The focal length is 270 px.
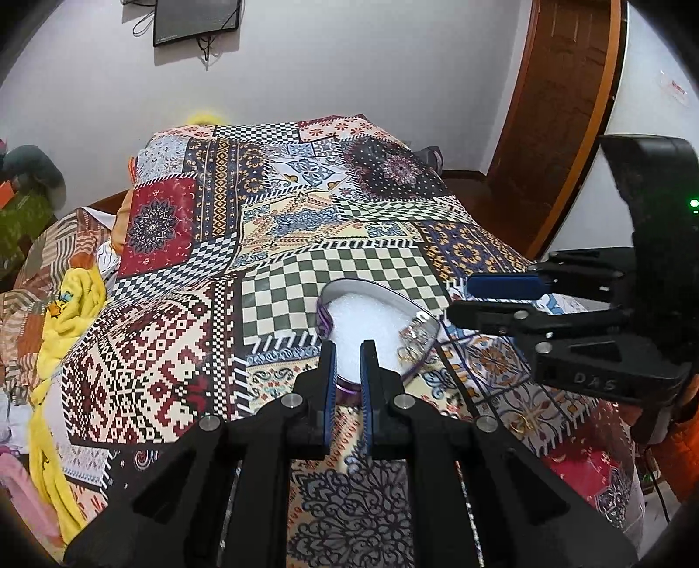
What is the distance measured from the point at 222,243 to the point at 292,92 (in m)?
1.127

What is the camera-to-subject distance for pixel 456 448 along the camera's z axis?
0.206ft

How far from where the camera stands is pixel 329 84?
112.4 cm

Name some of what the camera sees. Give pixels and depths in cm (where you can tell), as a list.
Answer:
- yellow towel (66, 315)
- gold ring (522, 423)
- purple heart-shaped tin (326, 313): 20.4 cm
- patchwork bedspread (284, 210): 45.8 cm
- wooden door (564, 88)

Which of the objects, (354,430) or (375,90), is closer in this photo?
(354,430)

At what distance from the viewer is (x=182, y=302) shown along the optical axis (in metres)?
0.225

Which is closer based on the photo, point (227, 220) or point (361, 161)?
point (227, 220)

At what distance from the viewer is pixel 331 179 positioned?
56.7 centimetres

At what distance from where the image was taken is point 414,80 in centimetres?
123.5

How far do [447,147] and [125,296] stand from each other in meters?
2.026

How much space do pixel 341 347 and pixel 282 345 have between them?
5.2cm

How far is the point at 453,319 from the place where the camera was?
155mm

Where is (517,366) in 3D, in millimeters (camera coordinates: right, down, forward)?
(164, 83, 216)

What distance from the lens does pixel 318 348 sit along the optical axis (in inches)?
8.50

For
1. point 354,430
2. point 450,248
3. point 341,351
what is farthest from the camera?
point 450,248

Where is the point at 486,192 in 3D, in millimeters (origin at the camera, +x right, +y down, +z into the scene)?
(1100, -718, 1891)

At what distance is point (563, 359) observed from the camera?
7.8 centimetres

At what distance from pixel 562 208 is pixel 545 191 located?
72.8cm
